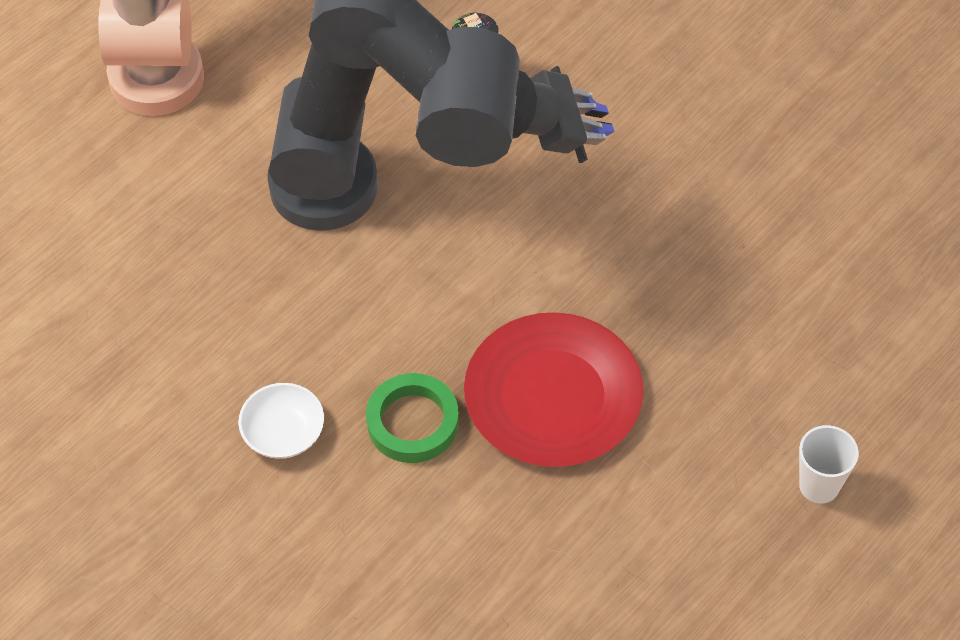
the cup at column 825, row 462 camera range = 2.37 m
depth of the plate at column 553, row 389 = 2.44 m
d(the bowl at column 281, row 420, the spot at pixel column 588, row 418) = 0.37 m
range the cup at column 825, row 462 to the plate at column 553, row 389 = 0.33 m
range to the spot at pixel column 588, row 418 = 2.42 m
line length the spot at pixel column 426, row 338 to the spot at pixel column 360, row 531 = 0.27 m
